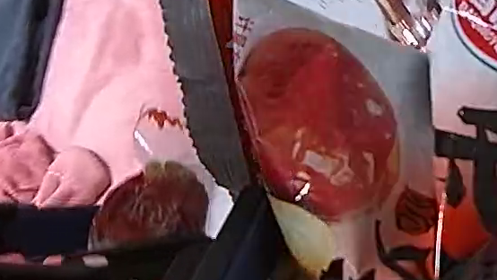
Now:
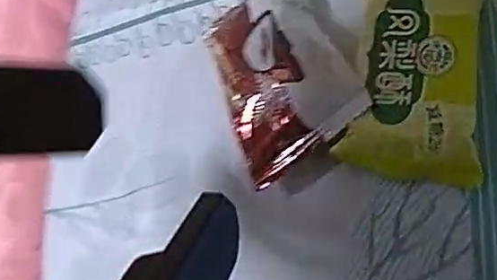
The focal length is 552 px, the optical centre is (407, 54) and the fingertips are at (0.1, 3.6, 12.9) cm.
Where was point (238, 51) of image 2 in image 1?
[399, 3]
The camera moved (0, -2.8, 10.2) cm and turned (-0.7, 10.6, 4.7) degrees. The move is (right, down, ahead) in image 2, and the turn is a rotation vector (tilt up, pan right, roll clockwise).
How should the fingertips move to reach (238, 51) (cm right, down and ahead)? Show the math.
Same point in image 1: (399, 3)
Lens distortion: too large to triangulate
Depth by eye ≈ 19.8 cm
Right of the camera ≈ -6.3 cm
Down from the camera ≈ -0.1 cm
Offset = (right, down, depth) - fingertips = (-6.3, -0.1, 19.8) - (0.1, 3.6, 12.9) = (-6.4, -3.7, 6.9) cm
Between the fingers? no
